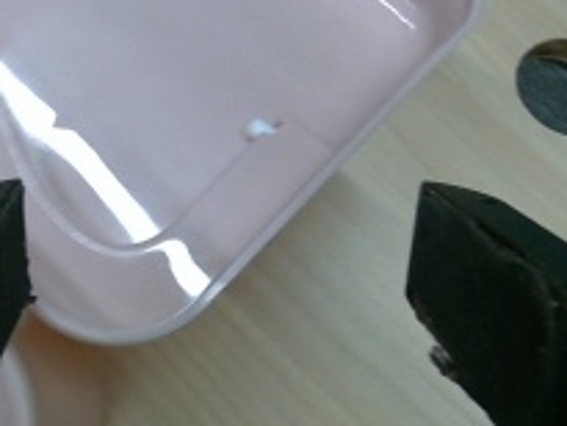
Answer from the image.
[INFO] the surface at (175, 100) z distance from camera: 170 mm.
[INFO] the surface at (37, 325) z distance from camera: 232 mm.
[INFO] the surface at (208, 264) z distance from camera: 151 mm.
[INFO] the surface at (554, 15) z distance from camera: 306 mm.
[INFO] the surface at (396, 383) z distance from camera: 250 mm.
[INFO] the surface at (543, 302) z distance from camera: 75 mm.
